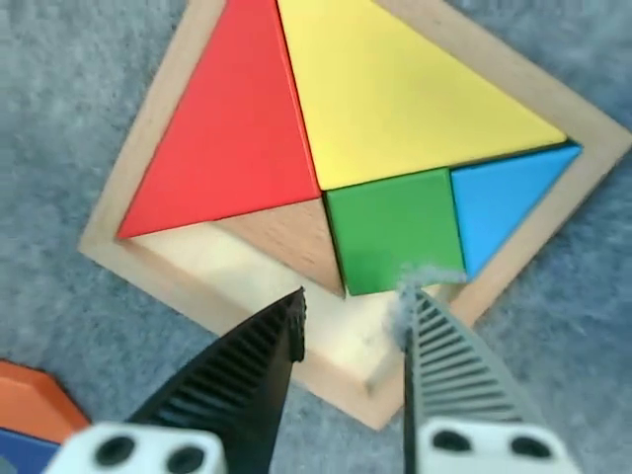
If you're looking at the red triangle at [233, 157] in the image and want to look at the green square next, which way do you shift your gaze, right or left? -> right
If the picture were mirrored horizontally, on which side of the blue triangle at [497, 193] would the green square show up, left or right? -> right
Which sits closer to the frame's right border: the blue triangle at [497, 193] or the wooden triangle at [290, 232]? -> the blue triangle
